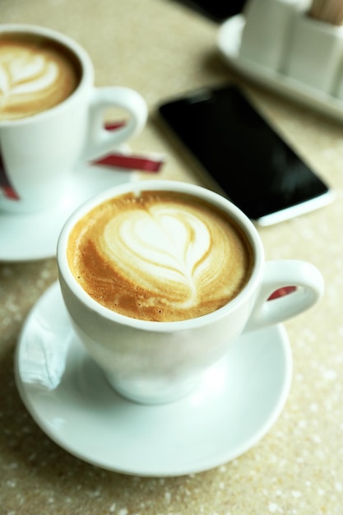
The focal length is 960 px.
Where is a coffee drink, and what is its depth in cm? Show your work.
Location: (159, 255)
Edge pixels: (67, 248), (252, 263)
Size in the image = √((252 − 67)² + (263 − 248)²) = 186 px
Real size ≈ 8.5 cm
Distance = focal length × real size / size in the image = 960 × 8.5 / 186 = 43.9 cm
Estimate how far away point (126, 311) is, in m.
0.414
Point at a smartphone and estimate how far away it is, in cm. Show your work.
Location: (243, 155)
Edge pixels: (173, 99), (311, 210)
Size in the image = √((311 − 173)² + (210 − 99)²) = 177 px
Real size ≈ 11.5 cm
Distance = focal length × real size / size in the image = 960 × 11.5 / 177 = 62.4 cm
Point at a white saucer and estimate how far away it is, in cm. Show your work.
Location: (141, 426)
Edge pixels: (18, 387), (277, 416)
Size in the image = √((277 − 18)² + (416 − 387)²) = 261 px
Real size ≈ 12.4 cm
Distance = focal length × real size / size in the image = 960 × 12.4 / 261 = 45.6 cm
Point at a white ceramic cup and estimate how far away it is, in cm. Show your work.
Location: (183, 341)
Edge pixels: (81, 341), (318, 274)
Size in the image = √((318 − 81)² + (341 − 274)²) = 246 px
Real size ≈ 11.0 cm
Distance = focal length × real size / size in the image = 960 × 11.0 / 246 = 42.9 cm
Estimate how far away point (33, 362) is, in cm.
46.5
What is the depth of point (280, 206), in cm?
58.5
